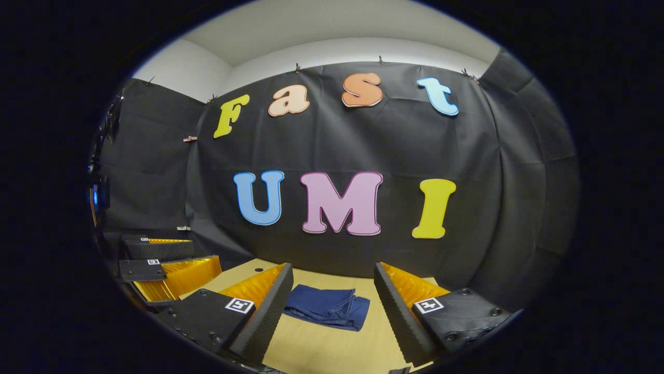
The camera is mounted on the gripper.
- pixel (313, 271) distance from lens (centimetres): 84.0
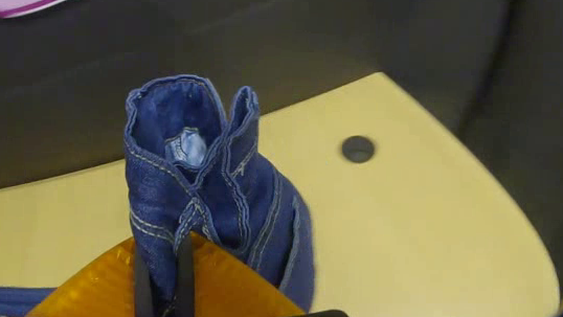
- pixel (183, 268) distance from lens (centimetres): 10.6
